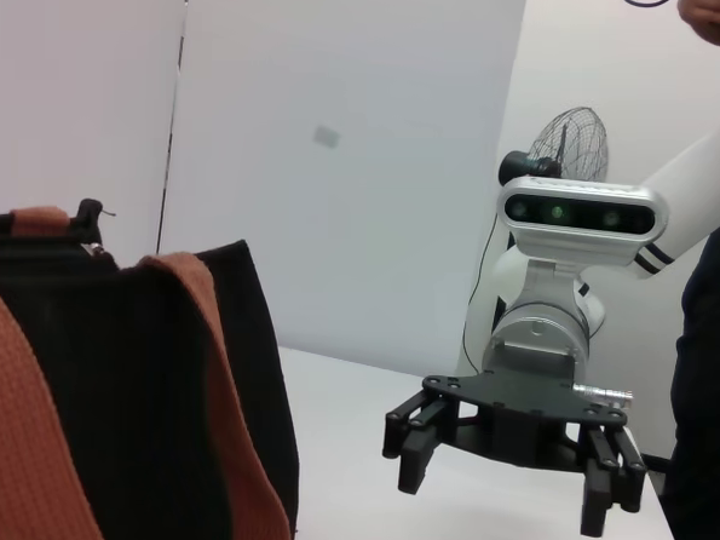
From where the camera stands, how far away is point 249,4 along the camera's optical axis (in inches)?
35.14

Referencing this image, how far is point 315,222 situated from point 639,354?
5.092 ft

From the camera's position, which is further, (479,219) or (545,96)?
(545,96)

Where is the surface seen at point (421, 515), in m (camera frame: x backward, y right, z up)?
(-0.538, 0.045, -0.179)

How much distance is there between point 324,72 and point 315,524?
0.568 metres

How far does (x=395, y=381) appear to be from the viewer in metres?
0.868

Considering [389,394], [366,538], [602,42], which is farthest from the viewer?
[602,42]

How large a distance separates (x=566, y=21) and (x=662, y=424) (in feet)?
3.923

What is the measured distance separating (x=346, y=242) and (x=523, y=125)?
51.79 inches

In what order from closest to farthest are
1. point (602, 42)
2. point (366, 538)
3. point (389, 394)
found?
point (366, 538) < point (389, 394) < point (602, 42)

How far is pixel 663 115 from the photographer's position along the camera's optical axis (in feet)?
6.645

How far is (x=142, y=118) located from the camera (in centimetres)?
87.1

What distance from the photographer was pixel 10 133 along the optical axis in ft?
2.241

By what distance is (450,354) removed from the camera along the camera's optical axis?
3.035 feet

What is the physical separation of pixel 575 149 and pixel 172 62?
143.4cm

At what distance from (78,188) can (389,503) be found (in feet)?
1.557

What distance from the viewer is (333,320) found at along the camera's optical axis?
0.941m

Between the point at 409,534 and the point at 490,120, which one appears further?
the point at 490,120

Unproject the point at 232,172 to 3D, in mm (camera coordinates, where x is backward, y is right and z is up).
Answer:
(-928, -160, 123)

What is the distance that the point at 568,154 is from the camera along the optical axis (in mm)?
2076

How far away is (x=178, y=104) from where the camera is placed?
925 millimetres

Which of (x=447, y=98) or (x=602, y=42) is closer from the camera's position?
(x=447, y=98)

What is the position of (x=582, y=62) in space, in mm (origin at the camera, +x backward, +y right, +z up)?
(-2029, 607, 566)
